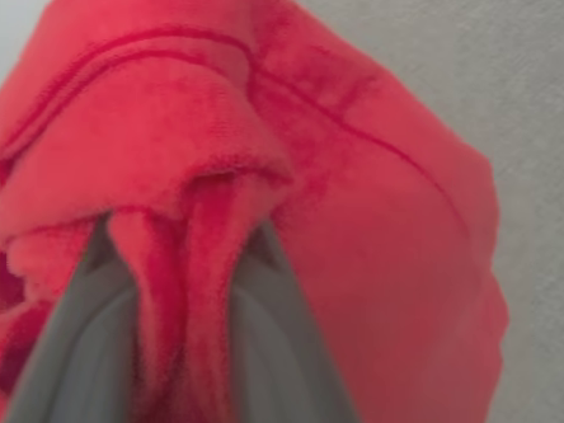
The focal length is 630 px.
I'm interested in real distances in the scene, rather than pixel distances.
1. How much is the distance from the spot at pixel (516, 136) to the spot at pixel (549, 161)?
2.0 cm
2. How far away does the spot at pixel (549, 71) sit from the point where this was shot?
34.5 cm
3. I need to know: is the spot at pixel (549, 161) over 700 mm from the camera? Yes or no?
No
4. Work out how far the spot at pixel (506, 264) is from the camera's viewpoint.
30.2 cm
